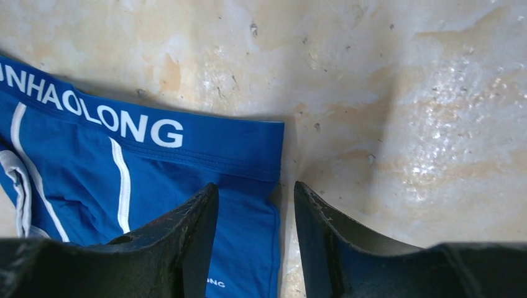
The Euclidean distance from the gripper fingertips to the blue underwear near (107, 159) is 5 inches.
